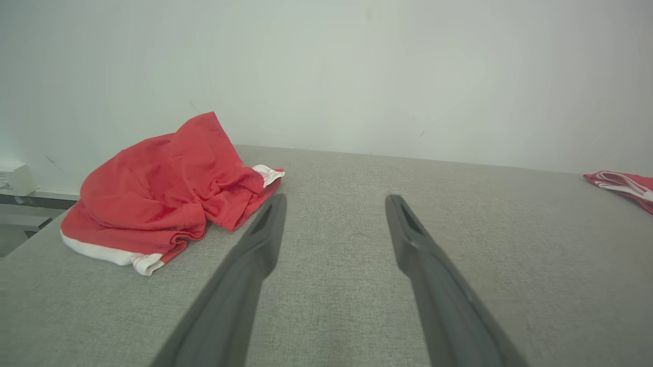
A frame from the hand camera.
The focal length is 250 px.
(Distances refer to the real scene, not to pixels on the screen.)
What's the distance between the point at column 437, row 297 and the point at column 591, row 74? 33.3 inches.
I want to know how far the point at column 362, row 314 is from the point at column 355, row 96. 20.3 inches.
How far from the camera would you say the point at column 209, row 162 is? 12.8 inches.
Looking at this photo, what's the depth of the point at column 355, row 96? 23.1 inches.
